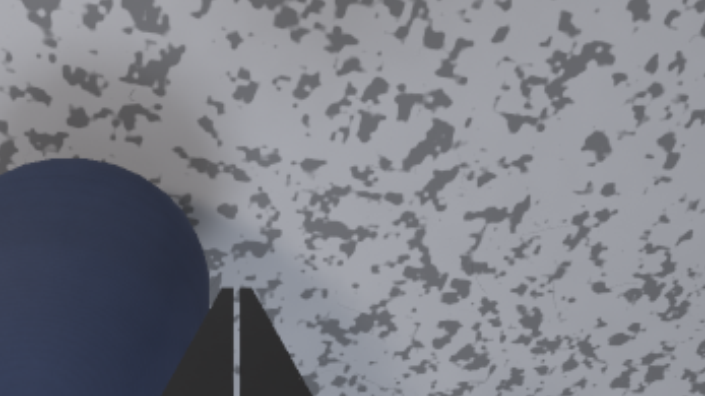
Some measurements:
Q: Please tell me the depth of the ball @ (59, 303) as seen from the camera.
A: about 10.5 centimeters
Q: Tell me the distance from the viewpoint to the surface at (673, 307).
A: about 22.2 centimeters
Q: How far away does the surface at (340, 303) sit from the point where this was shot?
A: about 19.5 centimeters
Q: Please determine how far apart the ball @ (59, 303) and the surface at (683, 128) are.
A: about 17.1 centimeters
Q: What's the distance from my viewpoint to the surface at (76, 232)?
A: about 11.0 centimeters
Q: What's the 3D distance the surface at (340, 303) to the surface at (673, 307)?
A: about 11.0 centimeters
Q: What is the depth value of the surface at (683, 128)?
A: about 18.7 centimeters
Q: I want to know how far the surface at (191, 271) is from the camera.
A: about 12.9 centimeters
